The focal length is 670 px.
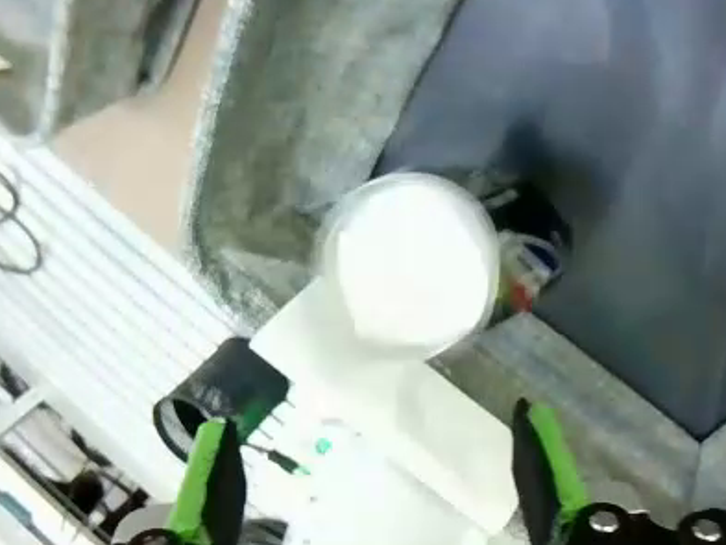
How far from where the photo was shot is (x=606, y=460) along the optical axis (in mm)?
293

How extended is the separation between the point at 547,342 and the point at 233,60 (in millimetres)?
186

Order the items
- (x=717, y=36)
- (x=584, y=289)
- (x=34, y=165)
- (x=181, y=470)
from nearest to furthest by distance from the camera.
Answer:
(x=717, y=36) → (x=584, y=289) → (x=34, y=165) → (x=181, y=470)

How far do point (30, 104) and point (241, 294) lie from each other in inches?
5.92

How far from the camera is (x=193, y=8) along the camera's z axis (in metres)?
0.31

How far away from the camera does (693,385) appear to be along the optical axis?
0.922 ft

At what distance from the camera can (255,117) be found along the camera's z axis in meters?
0.26

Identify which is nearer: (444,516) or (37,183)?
(444,516)

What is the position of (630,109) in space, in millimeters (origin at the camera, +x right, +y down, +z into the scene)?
(104, -63, 243)

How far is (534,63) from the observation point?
0.25m

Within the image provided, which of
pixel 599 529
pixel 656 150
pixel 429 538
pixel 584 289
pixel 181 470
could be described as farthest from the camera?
pixel 181 470

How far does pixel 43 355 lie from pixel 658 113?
2.516ft

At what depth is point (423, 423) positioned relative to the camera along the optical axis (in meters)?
0.27

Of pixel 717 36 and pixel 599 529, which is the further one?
pixel 717 36

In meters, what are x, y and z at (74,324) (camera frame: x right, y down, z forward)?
(-0.327, 0.058, 0.719)

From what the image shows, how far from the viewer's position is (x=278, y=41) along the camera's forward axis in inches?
9.07

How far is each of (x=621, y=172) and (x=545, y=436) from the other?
0.541ft

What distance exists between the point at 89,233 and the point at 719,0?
592mm

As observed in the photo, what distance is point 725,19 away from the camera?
0.21 metres

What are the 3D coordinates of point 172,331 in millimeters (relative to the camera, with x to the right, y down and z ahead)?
(-189, 58, 651)

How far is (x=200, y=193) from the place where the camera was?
9.80 inches

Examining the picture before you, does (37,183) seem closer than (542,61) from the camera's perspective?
No

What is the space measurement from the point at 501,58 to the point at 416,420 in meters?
0.15
